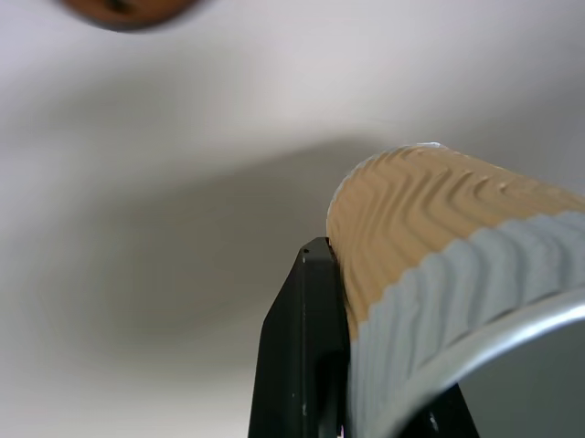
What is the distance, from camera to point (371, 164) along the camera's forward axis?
0.316 ft

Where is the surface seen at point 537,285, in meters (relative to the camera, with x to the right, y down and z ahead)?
(0.040, 0.011, 0.059)

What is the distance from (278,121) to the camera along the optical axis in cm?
17.3

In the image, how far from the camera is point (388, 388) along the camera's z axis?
5.9 cm

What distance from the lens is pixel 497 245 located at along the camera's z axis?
64 millimetres

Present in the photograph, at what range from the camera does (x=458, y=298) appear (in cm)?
6.1

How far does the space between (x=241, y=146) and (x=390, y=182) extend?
0.352 ft

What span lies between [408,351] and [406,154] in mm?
51

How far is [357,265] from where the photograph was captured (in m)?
0.070

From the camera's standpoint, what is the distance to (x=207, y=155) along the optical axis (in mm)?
175

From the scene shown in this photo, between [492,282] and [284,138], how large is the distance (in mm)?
129

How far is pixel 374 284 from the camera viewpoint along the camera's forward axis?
0.065 m

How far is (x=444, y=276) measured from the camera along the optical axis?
6.3 centimetres

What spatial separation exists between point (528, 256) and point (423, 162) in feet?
0.099

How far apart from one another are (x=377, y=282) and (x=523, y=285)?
0.079ft

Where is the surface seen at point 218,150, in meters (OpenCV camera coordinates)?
(-0.036, -0.035, 0.175)

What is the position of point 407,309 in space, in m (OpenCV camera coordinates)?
(0.020, 0.016, 0.063)

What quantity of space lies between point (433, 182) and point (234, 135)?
4.73 inches
